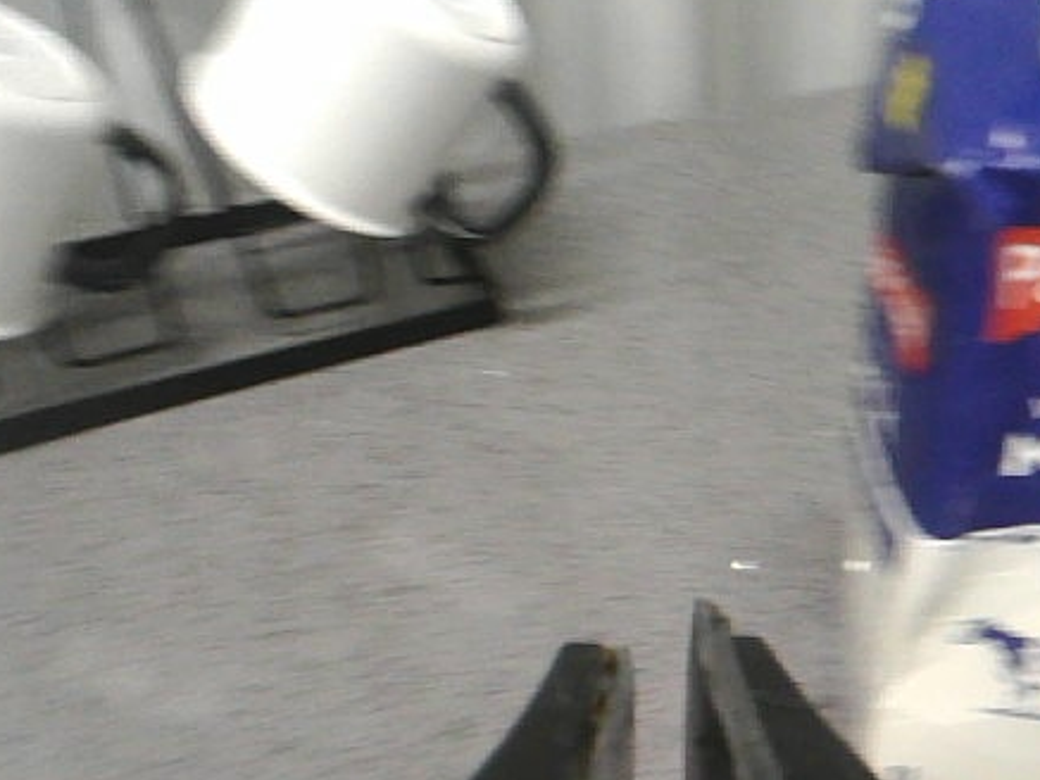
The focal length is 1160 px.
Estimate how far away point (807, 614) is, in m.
0.37
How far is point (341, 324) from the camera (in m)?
0.49
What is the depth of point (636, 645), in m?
0.36
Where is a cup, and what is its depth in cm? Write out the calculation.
Pixel: (355, 48)
Opposite edges: (184, 83), (508, 83)
Apparent size = 508 - 184 = 324 px
Physical size ≈ 11.5 cm
Depth = focal length · physical size / apparent size = 1160 · 11.5 / 324 = 41.2 cm
